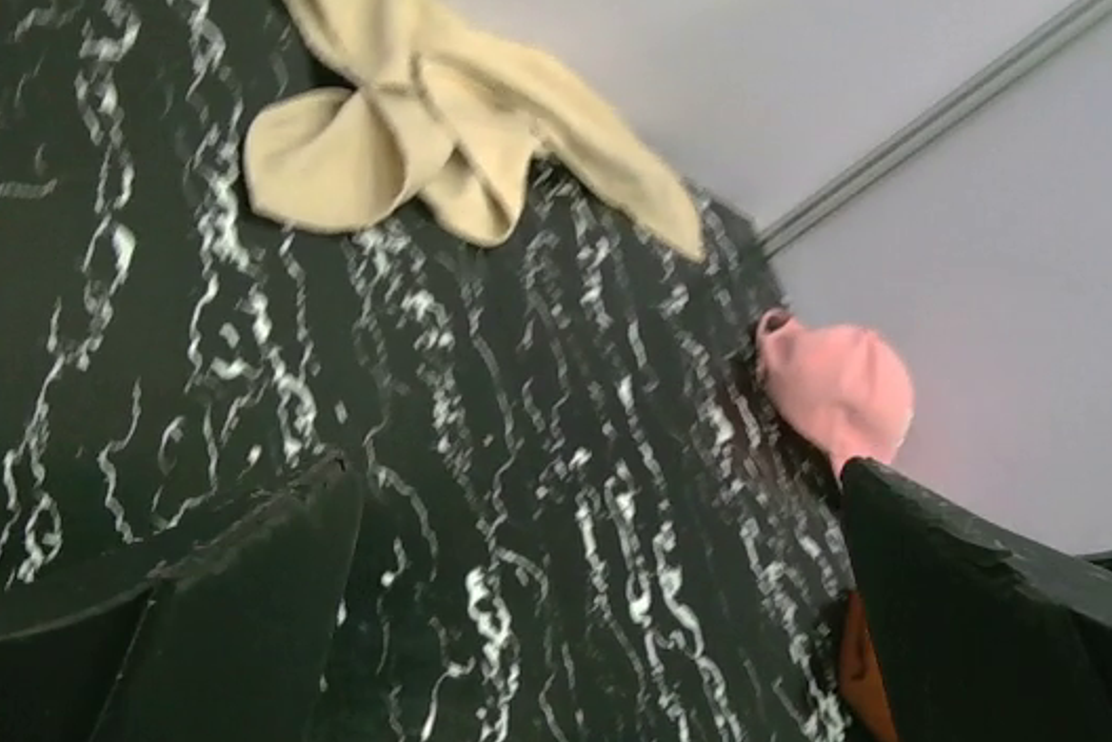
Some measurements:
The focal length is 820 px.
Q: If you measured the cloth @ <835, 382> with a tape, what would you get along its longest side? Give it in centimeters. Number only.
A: 20.2
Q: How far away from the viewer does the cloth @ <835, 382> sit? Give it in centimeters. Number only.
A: 81.6
